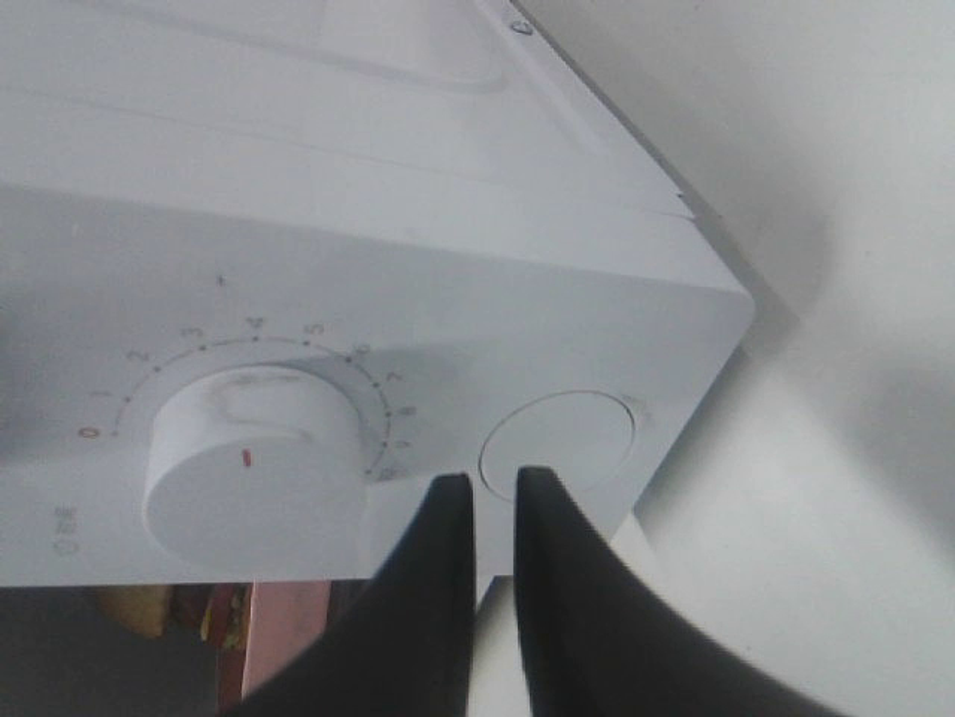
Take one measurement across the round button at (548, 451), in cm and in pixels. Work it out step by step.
Physical span ≈ 3.5 cm
Edges: (482, 482), (630, 414)
Apparent span = sqrt((630 - 482)^2 + (482 - 414)^2) = 163 px
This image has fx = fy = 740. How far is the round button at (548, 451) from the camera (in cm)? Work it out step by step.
Depth = focal length * physical span / apparent span = 740 * 3.5 / 163 = 15.9 cm
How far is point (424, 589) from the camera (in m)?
0.083
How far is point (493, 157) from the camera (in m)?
0.162
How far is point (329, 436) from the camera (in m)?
0.123
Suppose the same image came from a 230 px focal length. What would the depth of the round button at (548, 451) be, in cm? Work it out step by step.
Depth = focal length * physical span / apparent span = 230 * 3.5 / 163 = 4.9 cm
